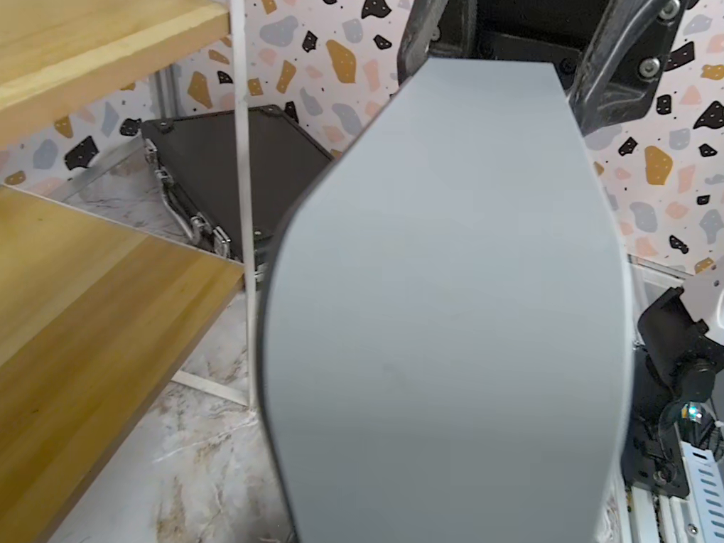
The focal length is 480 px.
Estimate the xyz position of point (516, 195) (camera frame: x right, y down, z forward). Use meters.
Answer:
(0.020, -0.009, 0.058)

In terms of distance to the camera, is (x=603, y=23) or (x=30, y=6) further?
(x=30, y=6)

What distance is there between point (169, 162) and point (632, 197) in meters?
0.65

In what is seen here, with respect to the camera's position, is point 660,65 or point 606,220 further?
point 660,65

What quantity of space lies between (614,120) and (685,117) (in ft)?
1.90

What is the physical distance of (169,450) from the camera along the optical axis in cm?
44.1

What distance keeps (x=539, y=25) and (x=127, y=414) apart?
28.0 centimetres

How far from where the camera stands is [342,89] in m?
0.74

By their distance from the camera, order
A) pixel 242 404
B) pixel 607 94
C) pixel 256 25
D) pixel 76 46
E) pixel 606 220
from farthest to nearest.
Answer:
pixel 256 25 → pixel 242 404 → pixel 76 46 → pixel 607 94 → pixel 606 220

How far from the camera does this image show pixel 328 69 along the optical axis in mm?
732

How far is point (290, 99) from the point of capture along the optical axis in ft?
2.55

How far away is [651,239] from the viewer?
2.346ft

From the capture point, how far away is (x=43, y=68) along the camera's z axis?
183 millimetres

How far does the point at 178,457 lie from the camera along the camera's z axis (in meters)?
0.44

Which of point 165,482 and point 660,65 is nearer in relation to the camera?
point 660,65

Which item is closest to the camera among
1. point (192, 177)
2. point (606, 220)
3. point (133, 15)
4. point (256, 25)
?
point (606, 220)

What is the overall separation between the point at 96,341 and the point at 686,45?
27.30 inches

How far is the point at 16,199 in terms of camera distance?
0.40m

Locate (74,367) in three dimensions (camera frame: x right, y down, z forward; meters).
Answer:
(-0.158, 0.051, 0.302)

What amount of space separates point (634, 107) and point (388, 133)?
15.8 centimetres

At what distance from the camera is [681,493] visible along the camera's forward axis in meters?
0.45

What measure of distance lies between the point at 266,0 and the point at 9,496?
63.8 cm

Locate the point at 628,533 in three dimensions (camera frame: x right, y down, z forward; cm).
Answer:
(25.7, 23.6, 42.2)
